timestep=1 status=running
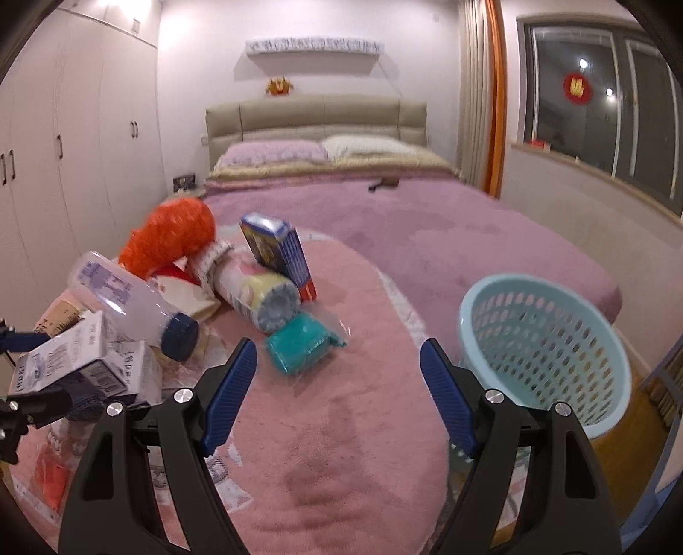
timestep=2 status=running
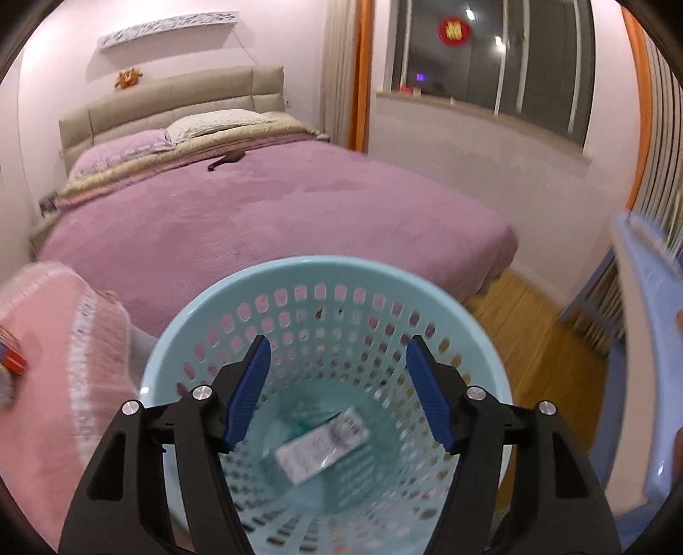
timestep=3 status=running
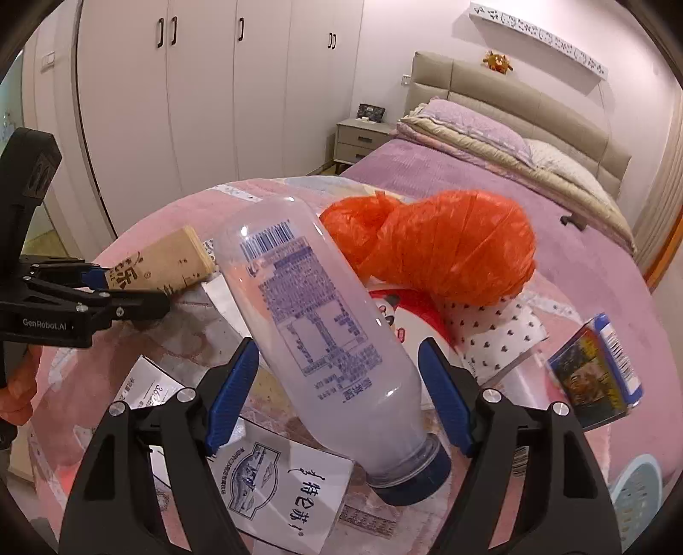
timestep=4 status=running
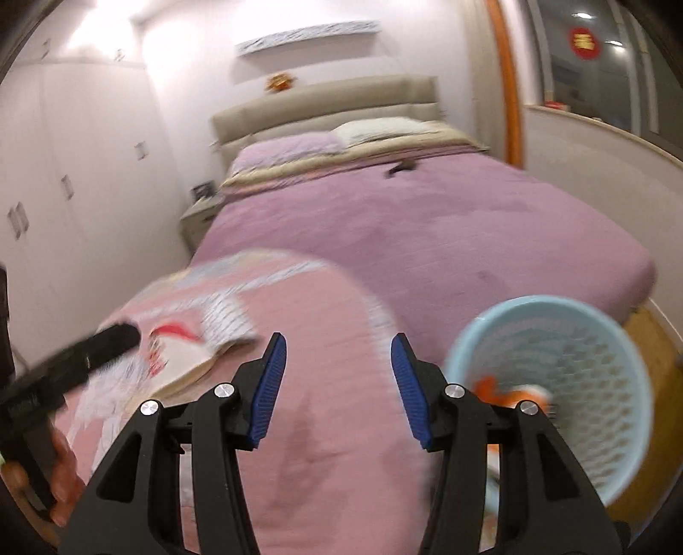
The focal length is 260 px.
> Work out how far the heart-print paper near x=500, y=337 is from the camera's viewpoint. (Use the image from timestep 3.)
The distance between the lens and the heart-print paper near x=500, y=337 is 11.5 centimetres.
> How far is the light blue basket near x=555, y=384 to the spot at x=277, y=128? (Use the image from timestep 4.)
The direct distance between the light blue basket near x=555, y=384 and the spot at x=277, y=128 works out to 215.1 centimetres.
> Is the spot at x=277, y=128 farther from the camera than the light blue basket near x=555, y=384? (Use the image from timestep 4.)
yes
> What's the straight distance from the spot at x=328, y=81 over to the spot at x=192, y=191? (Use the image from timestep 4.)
Straight-line distance, the spot at x=328, y=81 to the spot at x=192, y=191: 154.4 centimetres.
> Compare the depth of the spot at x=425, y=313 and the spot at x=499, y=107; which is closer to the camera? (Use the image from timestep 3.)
Between the spot at x=425, y=313 and the spot at x=499, y=107, the one more in the foreground is the spot at x=425, y=313.
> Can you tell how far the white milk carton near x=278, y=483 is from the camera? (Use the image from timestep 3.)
The z-distance from the camera to the white milk carton near x=278, y=483 is 8.3 centimetres.
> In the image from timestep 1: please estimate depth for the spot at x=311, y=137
Along the camera's viewing axis, the spot at x=311, y=137 is 183.9 centimetres out.
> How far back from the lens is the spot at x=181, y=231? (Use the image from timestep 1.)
The spot at x=181, y=231 appears at a camera distance of 21.0 centimetres.
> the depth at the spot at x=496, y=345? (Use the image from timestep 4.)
The range from the camera to the spot at x=496, y=345 is 27.8 centimetres.
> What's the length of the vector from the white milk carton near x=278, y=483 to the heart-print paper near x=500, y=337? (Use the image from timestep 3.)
The vector from the white milk carton near x=278, y=483 to the heart-print paper near x=500, y=337 has a length of 12.5 centimetres.
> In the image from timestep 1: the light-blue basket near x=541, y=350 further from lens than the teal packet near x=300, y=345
yes
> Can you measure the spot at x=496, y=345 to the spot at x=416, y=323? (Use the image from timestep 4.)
Taking depth into account, the spot at x=496, y=345 and the spot at x=416, y=323 are 22.2 centimetres apart.
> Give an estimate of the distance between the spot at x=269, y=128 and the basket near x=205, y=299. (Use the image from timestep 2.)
The direct distance between the spot at x=269, y=128 and the basket near x=205, y=299 works out to 158.9 centimetres.
